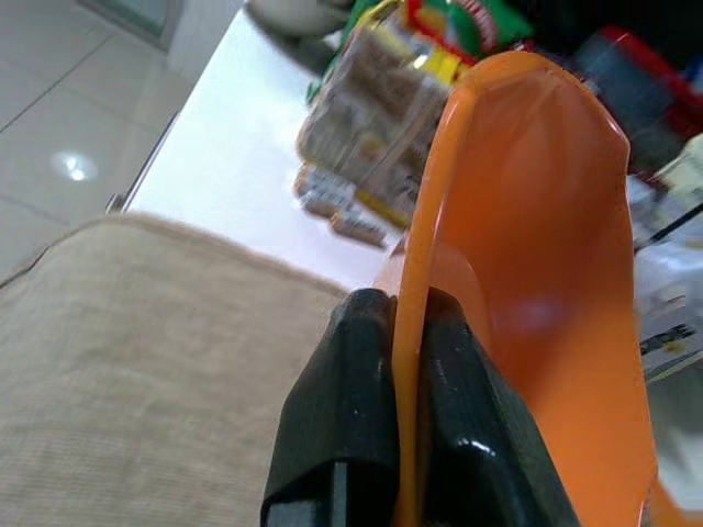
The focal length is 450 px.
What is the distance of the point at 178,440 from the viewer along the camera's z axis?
0.573 ft

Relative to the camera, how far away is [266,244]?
0.289 metres

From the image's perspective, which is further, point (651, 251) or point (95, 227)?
point (651, 251)

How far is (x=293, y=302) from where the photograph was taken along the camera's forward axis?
261 millimetres

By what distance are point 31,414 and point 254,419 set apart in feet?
0.272

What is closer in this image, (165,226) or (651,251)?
(165,226)

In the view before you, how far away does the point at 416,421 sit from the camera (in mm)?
64

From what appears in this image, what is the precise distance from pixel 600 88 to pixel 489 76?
40.2 centimetres

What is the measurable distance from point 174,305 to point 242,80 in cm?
28.2

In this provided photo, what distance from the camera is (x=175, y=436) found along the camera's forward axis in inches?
6.89

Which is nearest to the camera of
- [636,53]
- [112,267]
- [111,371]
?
[111,371]

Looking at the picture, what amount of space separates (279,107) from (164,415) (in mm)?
328

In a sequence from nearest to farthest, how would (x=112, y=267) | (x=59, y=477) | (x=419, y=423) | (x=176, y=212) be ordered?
1. (x=419, y=423)
2. (x=59, y=477)
3. (x=112, y=267)
4. (x=176, y=212)

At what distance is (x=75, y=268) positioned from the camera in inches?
8.19

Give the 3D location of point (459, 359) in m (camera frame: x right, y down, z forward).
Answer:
(0.015, 0.014, 0.065)

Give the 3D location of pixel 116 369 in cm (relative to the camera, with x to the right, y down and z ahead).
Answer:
(-9.6, 4.3, 18.0)

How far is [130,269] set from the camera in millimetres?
216

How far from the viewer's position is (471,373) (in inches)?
2.47

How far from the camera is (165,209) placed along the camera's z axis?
25.9 centimetres

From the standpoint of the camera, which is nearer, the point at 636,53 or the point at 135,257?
the point at 135,257

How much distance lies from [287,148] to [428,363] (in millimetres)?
345

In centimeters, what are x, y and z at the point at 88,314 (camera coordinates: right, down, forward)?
(-11.4, 2.2, 19.1)
